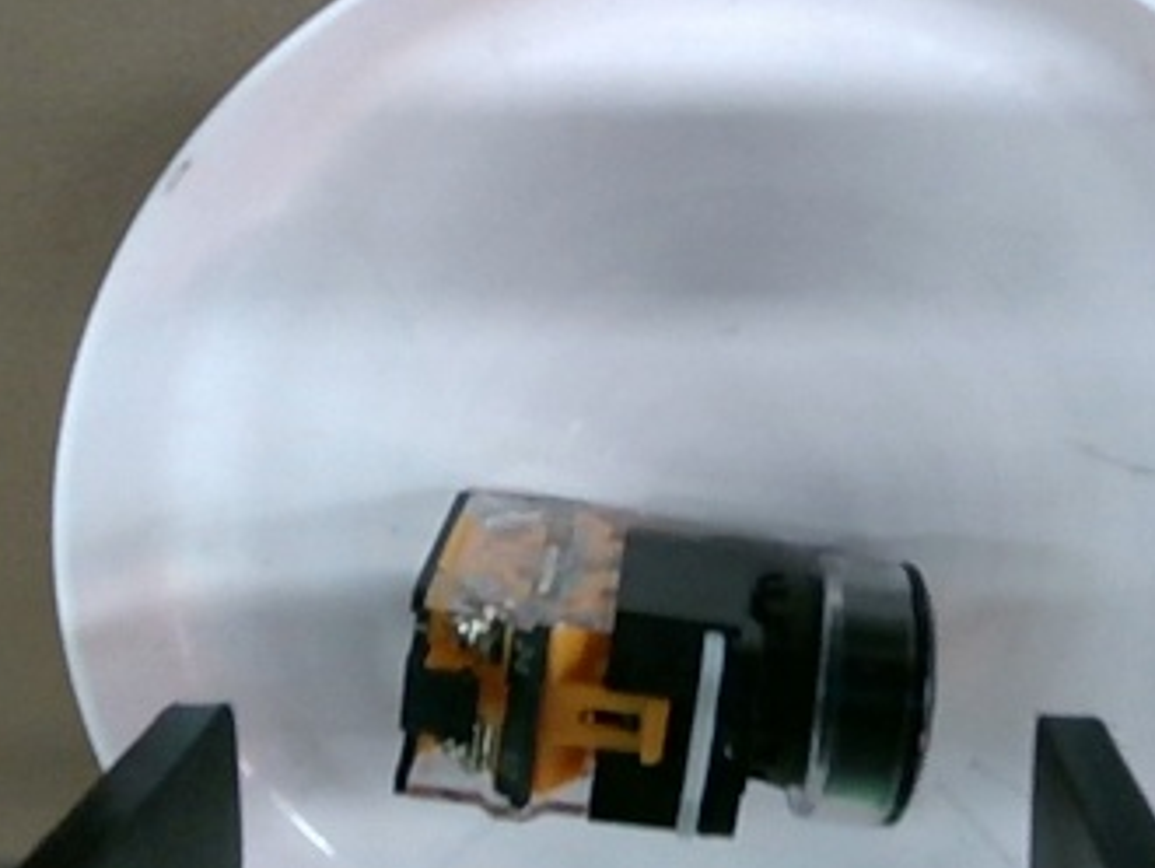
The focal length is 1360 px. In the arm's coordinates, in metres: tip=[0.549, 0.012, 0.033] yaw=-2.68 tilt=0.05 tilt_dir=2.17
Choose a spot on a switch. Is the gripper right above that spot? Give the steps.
Switch: pixel (656, 705)
Spot straight below the gripper: (648, 734)
Offset right in the picture ≈ 0.001 m
Offset up in the picture ≈ 0.004 m
Picture right, in the arm's axes = (cos(yaw), sin(yaw)) = (cos(-2.68), sin(-2.68)) = (-0.895, -0.445)
Picture up, in the arm's axes = (-sin(yaw), cos(yaw)) = (0.445, -0.895)
Move = offset right × picture right + offset up × picture up = 0.001 × (-0.895, -0.445) + 0.004 × (0.445, -0.895) = (0.001, -0.004) m
Goal = tip + move = (0.549, 0.012) + (0.001, -0.004) = (0.550, 0.008) m
Length of the move = √(0.001² + (-0.004)²) = 0.004 m
Lined up (within 0.02 m)? 0.004 < 0.02, so yes
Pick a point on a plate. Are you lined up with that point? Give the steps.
Plate: pixel (761, 148)
Spot straight below the gripper: (648, 734)
Offset right in the picture ≈ 0.016 m
Offset up in the picture ≈ 0.069 m
Picture right, in the arm's axes = (cos(yaw), sin(yaw)) = (cos(-2.68), sin(-2.68)) = (-0.895, -0.445)
Picture up, in the arm's axes = (-sin(yaw), cos(yaw)) = (0.445, -0.895)
Move = offset right × picture right + offset up × picture up = 0.016 × (-0.895, -0.445) + 0.069 × (0.445, -0.895) = (0.016, -0.069) m
Goal = tip + move = (0.549, 0.012) + (0.016, -0.069) = (0.565, -0.057) m
Length of the move = √(0.016² + (-0.069)²) = 0.071 m
Lined up (within 0.02 m)? 0.071 ≥ 0.02, so no
